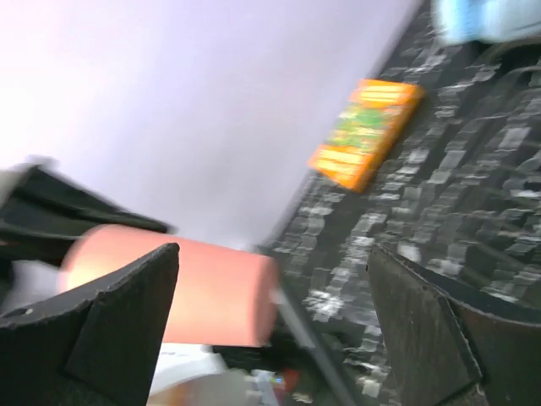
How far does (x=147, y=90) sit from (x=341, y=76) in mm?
396

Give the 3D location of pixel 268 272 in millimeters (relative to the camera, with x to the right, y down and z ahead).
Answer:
(-4, 44, 222)

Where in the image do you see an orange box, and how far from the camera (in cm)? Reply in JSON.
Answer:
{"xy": [368, 131], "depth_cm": 59.0}

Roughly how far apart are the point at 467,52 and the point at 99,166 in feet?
2.19

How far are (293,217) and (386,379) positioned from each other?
38.3cm

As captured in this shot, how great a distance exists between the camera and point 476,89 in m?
0.47

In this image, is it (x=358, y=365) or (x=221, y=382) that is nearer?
(x=358, y=365)

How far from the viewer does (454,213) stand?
1.386 ft

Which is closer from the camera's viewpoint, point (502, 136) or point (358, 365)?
point (502, 136)

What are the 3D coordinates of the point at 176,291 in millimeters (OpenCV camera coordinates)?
(-62, 54, 210)

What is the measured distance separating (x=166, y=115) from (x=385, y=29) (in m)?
0.49

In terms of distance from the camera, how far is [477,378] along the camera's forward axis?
0.07 m

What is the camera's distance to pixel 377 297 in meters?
0.13

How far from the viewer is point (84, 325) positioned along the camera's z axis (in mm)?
76

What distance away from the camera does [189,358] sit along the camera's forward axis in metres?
0.47

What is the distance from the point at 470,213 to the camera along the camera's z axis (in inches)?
15.93

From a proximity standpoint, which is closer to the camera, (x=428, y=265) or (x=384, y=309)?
(x=384, y=309)

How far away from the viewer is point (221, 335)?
210mm
